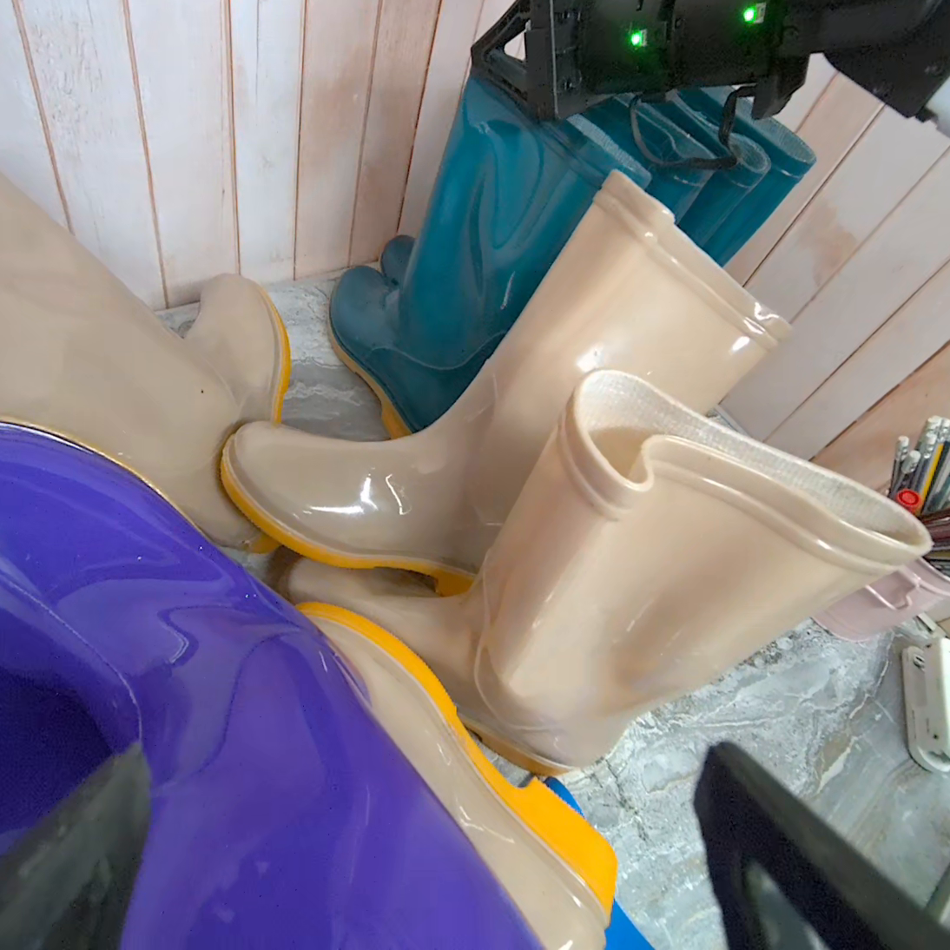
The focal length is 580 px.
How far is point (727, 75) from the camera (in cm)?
28.9
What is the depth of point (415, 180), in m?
0.652
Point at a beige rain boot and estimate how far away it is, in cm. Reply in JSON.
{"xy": [405, 503], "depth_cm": 36.9}
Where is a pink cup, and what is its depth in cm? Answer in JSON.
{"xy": [903, 593], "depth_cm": 46.7}
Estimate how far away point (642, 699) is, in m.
0.298
